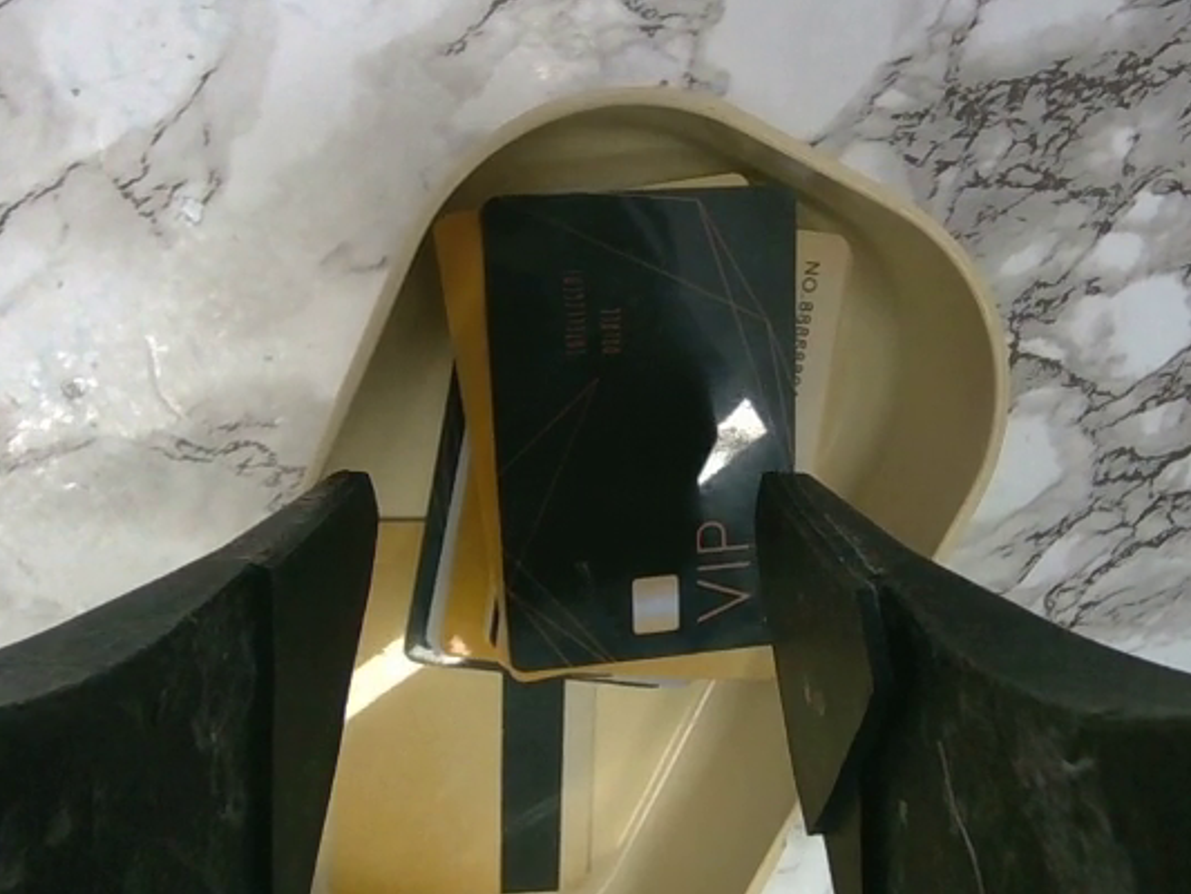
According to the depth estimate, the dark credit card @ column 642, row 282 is 164 mm from the camera.
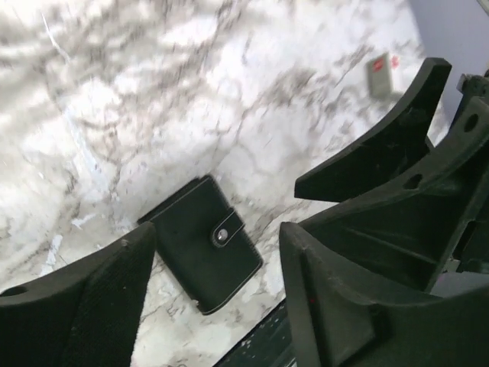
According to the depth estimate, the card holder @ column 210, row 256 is 293 mm from the camera.
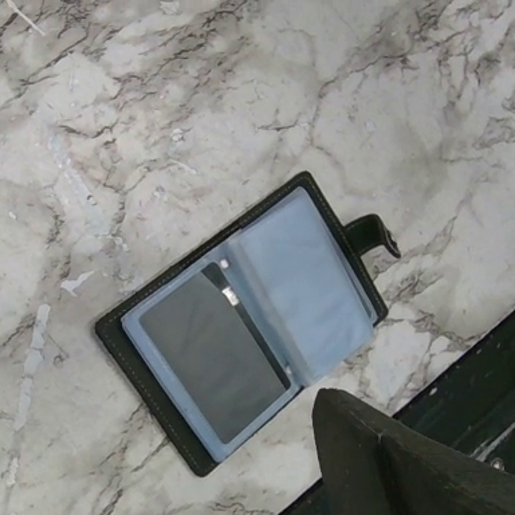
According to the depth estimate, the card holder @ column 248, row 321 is 319 mm from the camera.
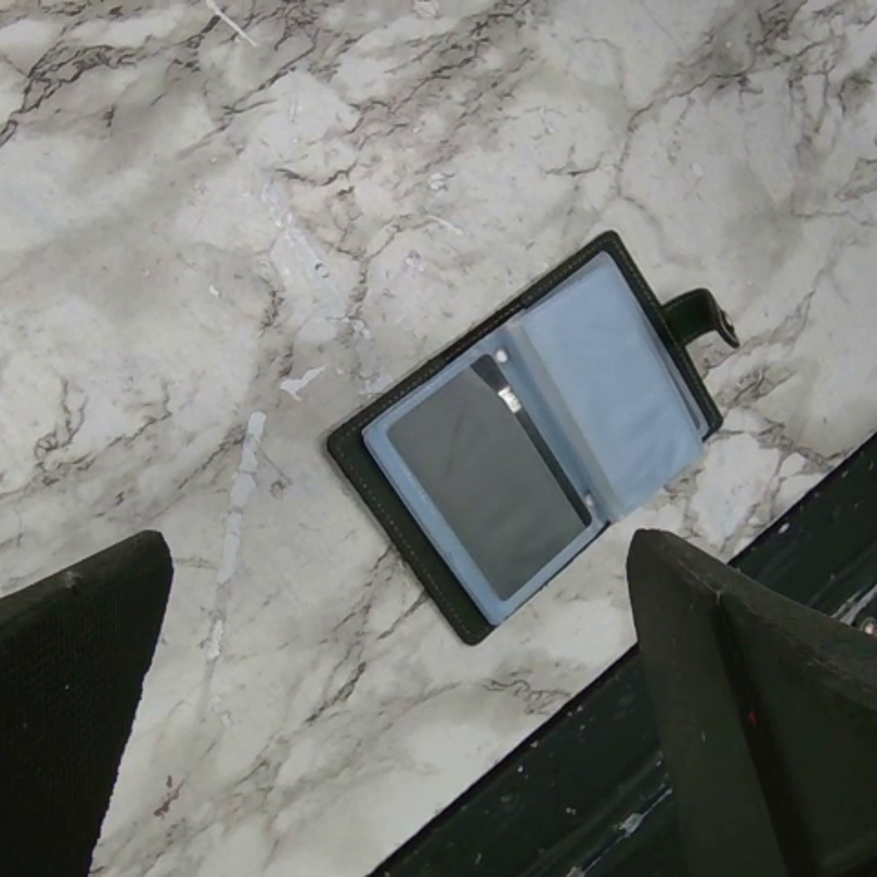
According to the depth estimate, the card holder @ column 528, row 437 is 320 mm from the camera.
